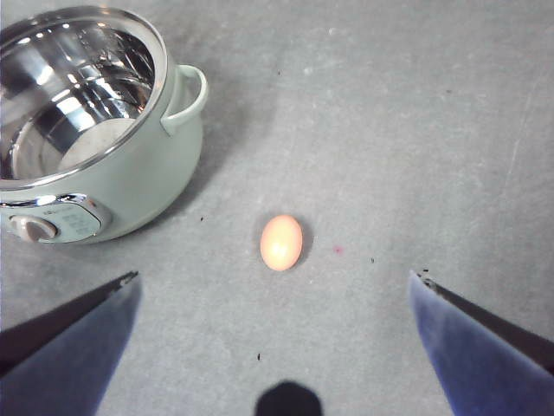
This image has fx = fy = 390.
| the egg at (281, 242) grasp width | 44 millimetres |
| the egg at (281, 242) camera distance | 385 millimetres |
